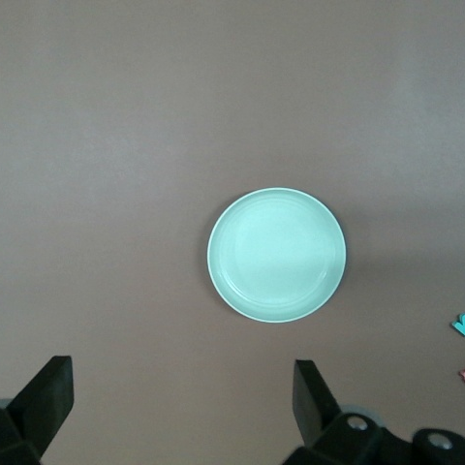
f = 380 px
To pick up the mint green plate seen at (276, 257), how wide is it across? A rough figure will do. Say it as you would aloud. twenty centimetres
